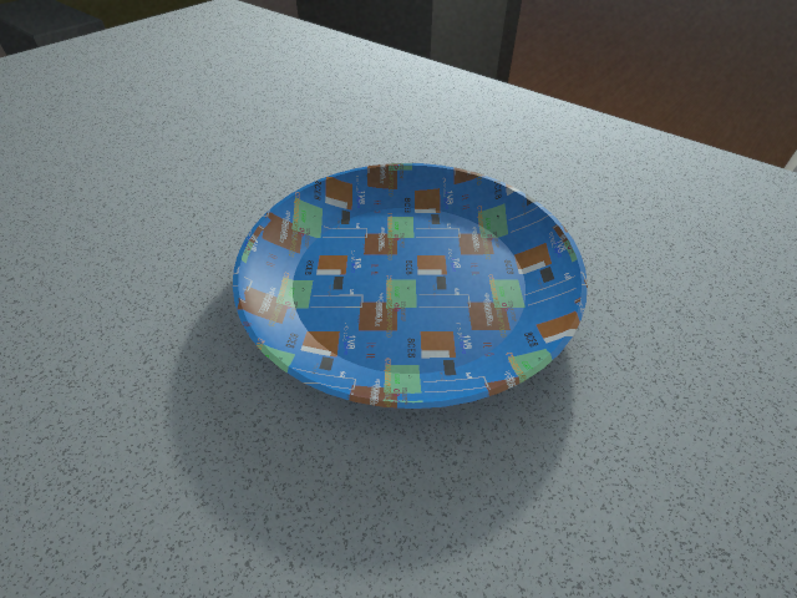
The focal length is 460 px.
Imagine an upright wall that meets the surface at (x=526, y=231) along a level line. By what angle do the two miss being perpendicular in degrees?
32 degrees
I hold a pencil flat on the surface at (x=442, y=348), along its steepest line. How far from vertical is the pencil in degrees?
90 degrees
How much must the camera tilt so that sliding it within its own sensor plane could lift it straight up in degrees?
47 degrees
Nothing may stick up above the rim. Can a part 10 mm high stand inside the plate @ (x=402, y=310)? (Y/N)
Y
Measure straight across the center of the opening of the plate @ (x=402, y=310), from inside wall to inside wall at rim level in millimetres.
205 mm
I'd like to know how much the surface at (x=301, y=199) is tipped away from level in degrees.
39 degrees
